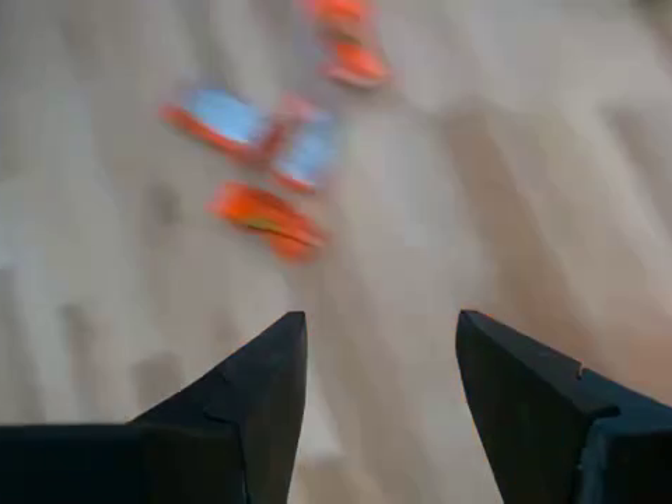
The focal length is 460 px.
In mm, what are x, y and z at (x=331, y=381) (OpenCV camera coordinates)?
(-3, 83, 291)

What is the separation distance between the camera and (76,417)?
344 millimetres

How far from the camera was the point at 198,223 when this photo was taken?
0.330 m

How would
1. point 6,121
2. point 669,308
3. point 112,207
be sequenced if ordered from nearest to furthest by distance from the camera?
point 669,308, point 112,207, point 6,121

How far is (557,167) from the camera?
0.264m

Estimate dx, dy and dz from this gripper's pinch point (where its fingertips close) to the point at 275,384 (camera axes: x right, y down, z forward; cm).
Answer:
(-2.3, 0.3, -3.5)

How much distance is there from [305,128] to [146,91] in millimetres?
141

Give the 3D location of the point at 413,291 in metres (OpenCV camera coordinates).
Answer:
(0.048, 0.025, 0.282)

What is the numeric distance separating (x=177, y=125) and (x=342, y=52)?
140 mm

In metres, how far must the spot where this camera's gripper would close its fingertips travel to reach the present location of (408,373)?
0.181

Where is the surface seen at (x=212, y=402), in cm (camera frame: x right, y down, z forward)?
(-1.7, 2.1, 6.4)

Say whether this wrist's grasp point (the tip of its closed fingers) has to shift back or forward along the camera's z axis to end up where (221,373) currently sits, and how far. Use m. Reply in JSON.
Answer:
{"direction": "back", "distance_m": 0.036}

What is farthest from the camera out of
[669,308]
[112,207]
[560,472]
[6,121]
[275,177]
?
[6,121]

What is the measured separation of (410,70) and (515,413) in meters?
0.264

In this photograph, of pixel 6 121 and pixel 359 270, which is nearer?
pixel 359 270

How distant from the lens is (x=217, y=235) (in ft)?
1.064

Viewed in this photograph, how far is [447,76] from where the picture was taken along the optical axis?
11.34 inches

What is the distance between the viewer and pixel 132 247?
1.130 feet

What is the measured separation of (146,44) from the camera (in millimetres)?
359

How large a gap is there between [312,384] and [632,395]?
24.6 cm

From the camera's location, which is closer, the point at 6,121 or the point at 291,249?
the point at 291,249

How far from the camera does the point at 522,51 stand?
27.6 centimetres

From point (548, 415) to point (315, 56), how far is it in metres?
0.300

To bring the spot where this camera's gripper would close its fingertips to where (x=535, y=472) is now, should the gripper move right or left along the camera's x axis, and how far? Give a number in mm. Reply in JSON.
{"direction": "right", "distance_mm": 18}

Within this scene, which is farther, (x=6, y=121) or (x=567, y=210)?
(x=6, y=121)

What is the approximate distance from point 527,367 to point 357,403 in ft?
0.739

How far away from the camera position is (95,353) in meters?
0.344
